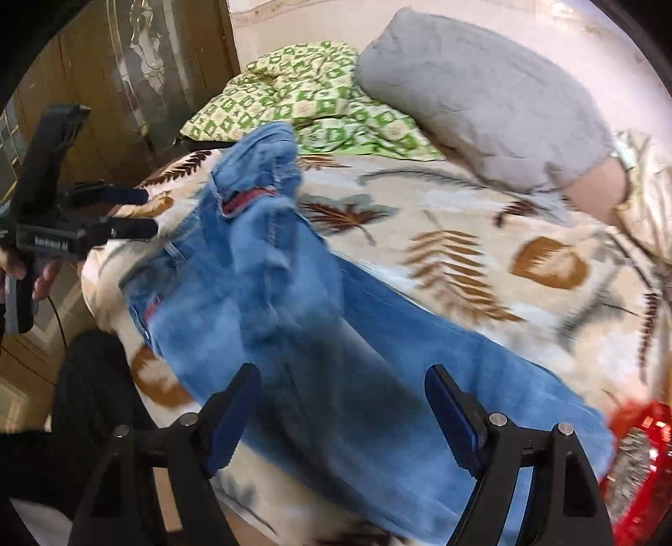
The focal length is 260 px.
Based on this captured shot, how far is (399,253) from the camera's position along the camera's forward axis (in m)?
0.299

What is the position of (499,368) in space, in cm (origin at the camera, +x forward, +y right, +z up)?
(16.7, 12.3, -5.6)

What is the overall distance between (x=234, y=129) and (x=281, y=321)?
1.882 ft

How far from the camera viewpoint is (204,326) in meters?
0.228

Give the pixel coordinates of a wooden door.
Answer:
(126, 84)

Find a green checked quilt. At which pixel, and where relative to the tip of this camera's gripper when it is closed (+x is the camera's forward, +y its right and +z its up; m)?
(303, 88), offset (0.299, -0.084, 0.493)

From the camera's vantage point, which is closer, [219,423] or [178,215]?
[219,423]

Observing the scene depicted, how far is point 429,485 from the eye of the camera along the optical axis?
0.137 meters

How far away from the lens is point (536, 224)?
1.036ft

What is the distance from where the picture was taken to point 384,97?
43.7 cm

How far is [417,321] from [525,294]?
162 mm

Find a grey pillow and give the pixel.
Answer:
(483,93)

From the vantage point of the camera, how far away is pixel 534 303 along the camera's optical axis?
24.4 cm

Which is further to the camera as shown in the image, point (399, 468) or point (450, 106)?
point (450, 106)

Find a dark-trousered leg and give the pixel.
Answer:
[84, 399]

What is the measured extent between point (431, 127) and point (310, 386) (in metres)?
0.503

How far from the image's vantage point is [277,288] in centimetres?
19.0

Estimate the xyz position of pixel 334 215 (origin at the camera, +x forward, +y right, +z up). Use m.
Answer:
(0.347, -0.008, 0.112)

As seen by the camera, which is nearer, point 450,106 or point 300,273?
point 300,273

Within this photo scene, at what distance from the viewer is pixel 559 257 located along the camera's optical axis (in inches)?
10.95

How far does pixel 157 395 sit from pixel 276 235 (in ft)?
0.716

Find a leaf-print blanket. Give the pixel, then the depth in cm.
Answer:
(483,235), 31.0 cm
